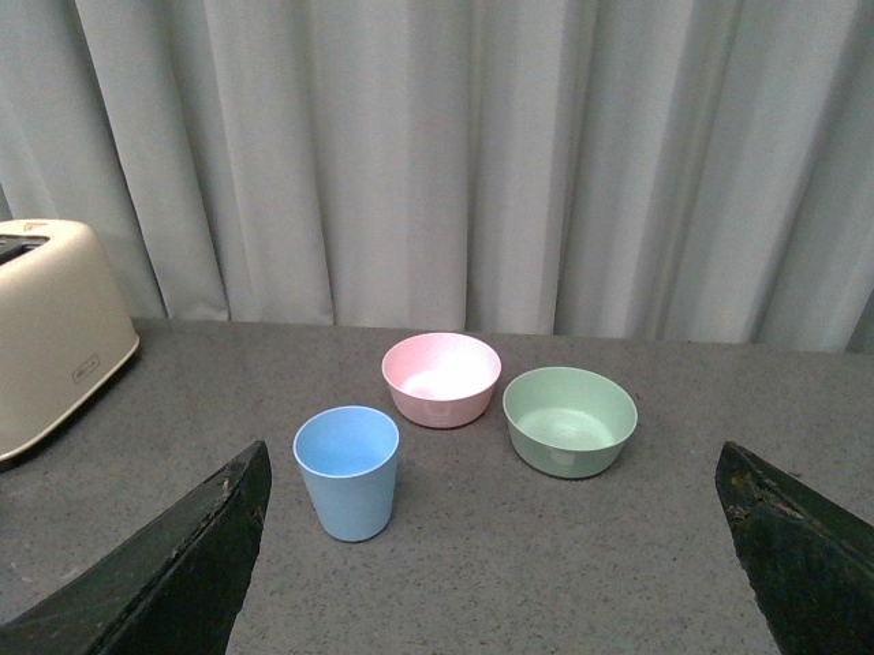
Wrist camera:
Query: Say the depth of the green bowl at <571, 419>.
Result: approximately 538 mm
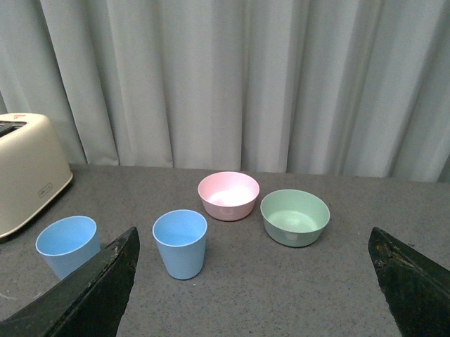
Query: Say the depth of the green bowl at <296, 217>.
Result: approximately 533 mm
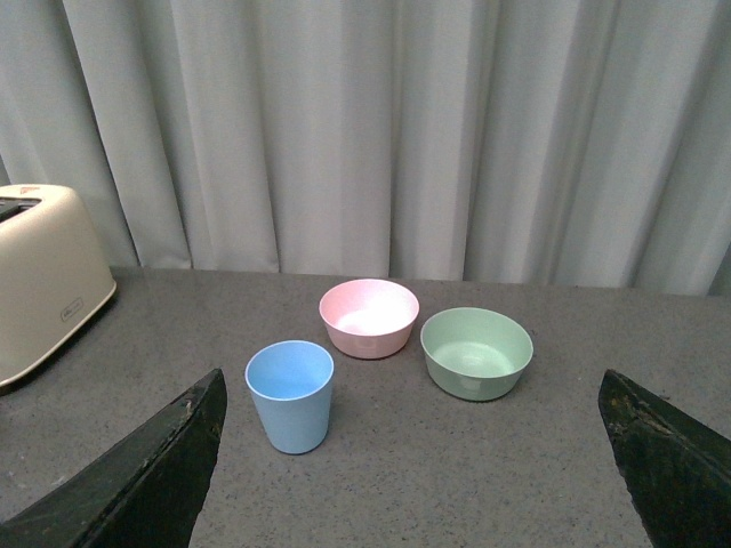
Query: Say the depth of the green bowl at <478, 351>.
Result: approximately 538 mm
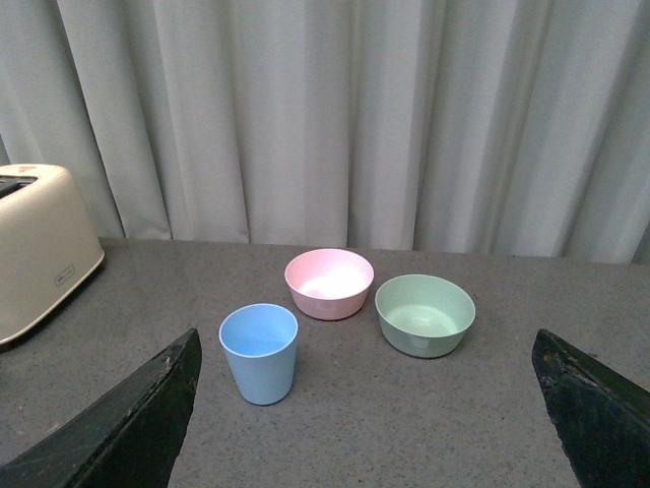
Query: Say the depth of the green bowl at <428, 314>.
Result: approximately 534 mm
